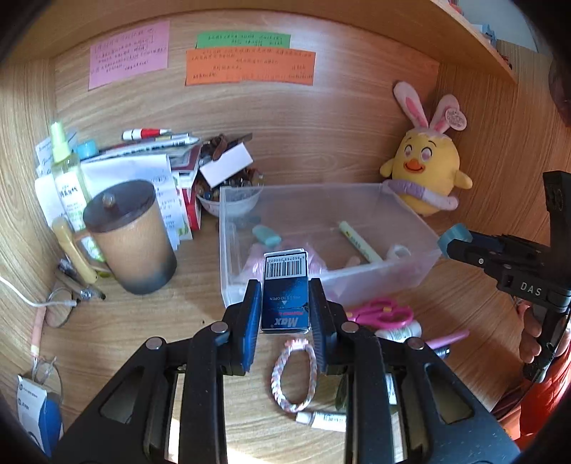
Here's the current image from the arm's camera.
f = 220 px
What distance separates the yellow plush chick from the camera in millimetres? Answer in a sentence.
That's 340 mm.
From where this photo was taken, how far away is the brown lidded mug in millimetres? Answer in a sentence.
Its depth is about 180 mm.
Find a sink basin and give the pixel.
There isn't a sink basin in this view.
